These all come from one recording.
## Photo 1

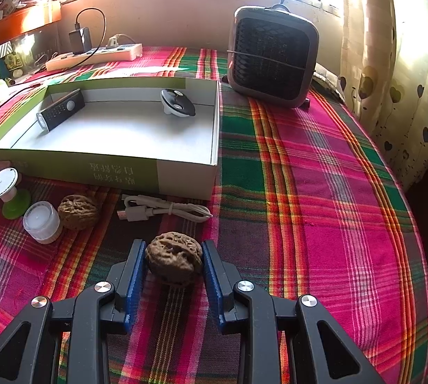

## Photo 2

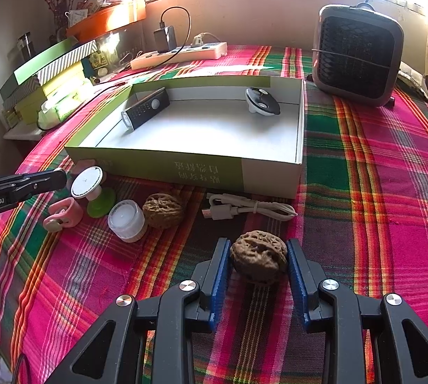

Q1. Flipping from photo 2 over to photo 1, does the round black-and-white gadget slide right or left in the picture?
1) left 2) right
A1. 1

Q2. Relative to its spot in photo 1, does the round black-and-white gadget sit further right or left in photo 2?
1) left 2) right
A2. 2

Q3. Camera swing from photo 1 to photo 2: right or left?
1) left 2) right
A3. 1

